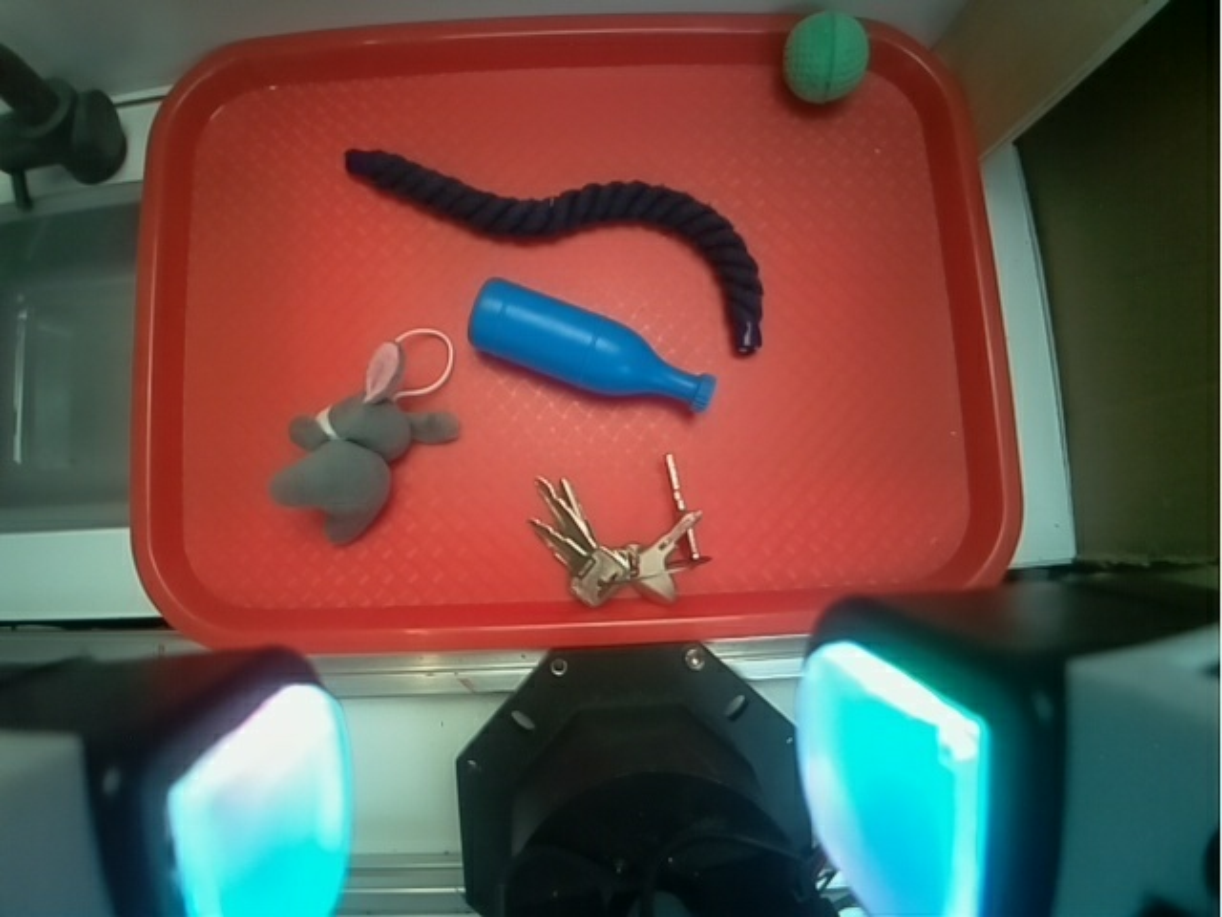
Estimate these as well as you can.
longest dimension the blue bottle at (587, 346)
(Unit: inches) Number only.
4.4
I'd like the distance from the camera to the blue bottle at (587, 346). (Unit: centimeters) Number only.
27.2
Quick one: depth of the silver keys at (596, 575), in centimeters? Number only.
28.1
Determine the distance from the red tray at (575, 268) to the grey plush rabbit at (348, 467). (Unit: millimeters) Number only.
141
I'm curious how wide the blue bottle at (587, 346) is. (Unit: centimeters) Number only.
3.2
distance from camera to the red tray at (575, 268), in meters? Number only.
0.303
